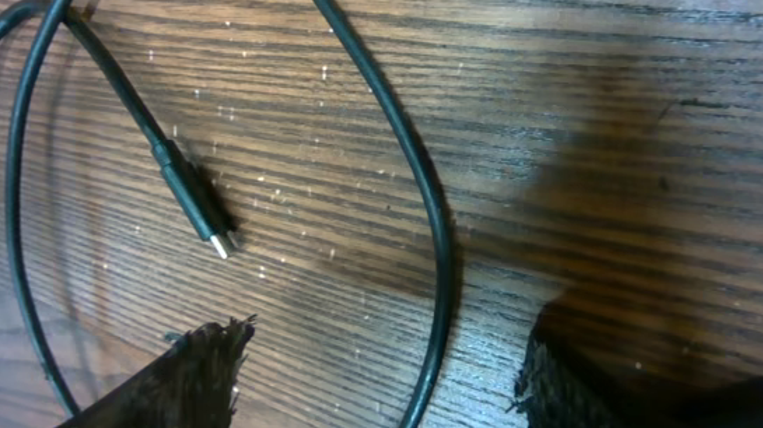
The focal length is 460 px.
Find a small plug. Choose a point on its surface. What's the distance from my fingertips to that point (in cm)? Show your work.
Where the fingertips would meet: at (384, 348), depth ~ 9.5 cm
Small plug: at (195, 193), depth ~ 12.1 cm
Forward = object depth - fingertip depth = 12.1 - 9.5 = 2.6 cm
Right of the fingertips ~ -5.0 cm
Down from the fingertips ~ -3.2 cm
Straight-line distance = sqrt(forward**2 + right**2 + down**2) = sqrt(2.6**2 + (-5.0)**2 + (-3.2)**2) = 6.5 cm
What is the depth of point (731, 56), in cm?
7.6
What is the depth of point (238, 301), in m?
0.132
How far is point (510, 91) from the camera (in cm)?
9.1
